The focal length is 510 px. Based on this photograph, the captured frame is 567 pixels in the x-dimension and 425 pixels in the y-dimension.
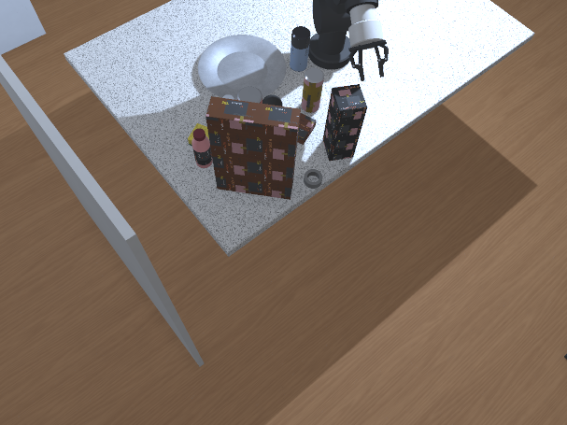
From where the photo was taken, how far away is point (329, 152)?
4.497ft

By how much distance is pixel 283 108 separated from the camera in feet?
3.550

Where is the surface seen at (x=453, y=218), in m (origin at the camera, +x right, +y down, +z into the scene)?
(0.742, 0.024, 2.217)

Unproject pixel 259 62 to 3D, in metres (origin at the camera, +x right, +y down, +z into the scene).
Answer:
(-0.073, -0.455, 1.540)

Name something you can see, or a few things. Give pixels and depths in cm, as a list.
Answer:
- can (312, 90): 137.2 cm
- box (253, 146): 113.7 cm

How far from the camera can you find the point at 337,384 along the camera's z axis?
1.883 m

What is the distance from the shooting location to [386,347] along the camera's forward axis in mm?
1950

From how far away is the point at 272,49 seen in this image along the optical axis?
1.549m

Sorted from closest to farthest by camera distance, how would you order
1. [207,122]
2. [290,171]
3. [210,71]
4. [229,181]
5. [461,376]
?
[207,122] < [290,171] < [229,181] < [210,71] < [461,376]

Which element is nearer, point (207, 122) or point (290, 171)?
point (207, 122)

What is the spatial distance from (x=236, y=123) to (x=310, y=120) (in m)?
0.388

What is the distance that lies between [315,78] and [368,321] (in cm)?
104.4

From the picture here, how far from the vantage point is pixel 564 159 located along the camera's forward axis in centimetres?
238.2

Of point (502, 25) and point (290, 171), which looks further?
point (502, 25)

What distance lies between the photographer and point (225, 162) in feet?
3.994

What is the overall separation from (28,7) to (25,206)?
1009mm

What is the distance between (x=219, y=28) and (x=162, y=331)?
1118 mm

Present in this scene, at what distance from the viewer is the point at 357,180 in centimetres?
228.6
